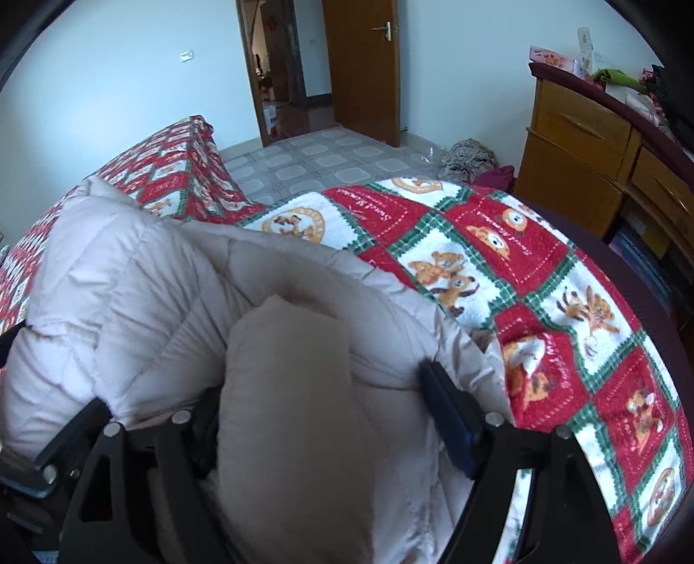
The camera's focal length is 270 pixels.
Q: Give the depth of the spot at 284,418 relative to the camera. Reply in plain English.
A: The estimated depth of the spot at 284,418 from the camera is 67mm.
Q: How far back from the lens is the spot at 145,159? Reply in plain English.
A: From the viewpoint of this photo, the spot at 145,159 is 558mm away.
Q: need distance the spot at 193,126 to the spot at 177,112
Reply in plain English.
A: The vector from the spot at 193,126 to the spot at 177,112 has a length of 1254mm.
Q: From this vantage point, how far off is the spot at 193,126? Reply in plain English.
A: The camera sees the spot at 193,126 at a depth of 742mm.
